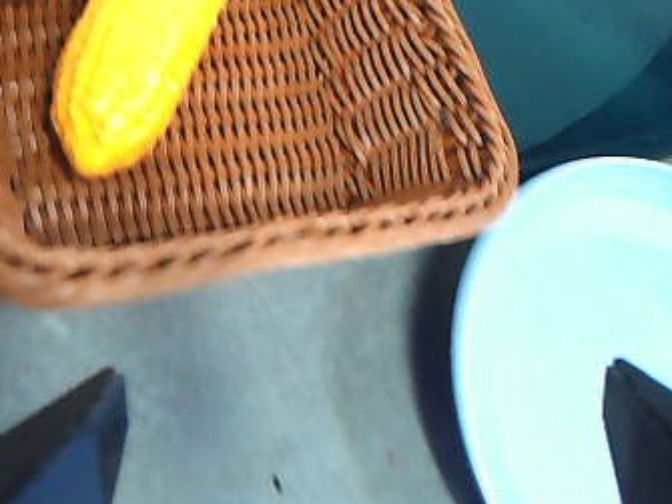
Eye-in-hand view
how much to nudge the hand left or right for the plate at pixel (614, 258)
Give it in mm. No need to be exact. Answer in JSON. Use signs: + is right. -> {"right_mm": 110}
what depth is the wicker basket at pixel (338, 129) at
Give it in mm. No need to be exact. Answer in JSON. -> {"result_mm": 376}
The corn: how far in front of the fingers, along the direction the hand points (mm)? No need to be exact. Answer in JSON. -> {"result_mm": 197}
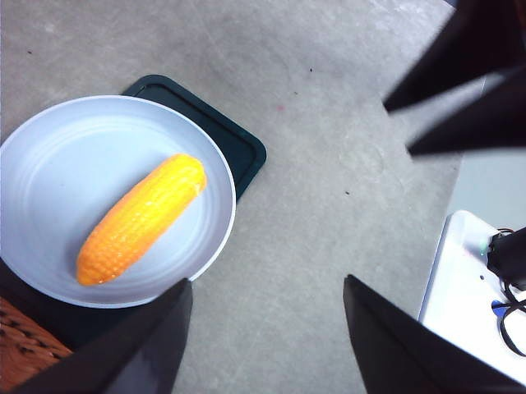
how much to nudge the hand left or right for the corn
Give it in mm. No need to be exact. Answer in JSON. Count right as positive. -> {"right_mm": -102}
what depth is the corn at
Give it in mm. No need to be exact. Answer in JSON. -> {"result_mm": 318}
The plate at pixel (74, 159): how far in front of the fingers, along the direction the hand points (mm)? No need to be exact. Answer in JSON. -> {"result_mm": 236}
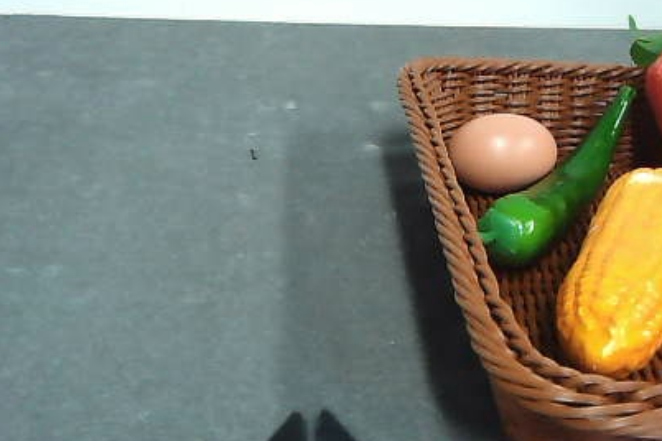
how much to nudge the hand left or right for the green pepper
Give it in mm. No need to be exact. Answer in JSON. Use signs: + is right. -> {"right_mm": 92}
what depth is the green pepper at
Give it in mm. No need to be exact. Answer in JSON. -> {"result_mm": 332}
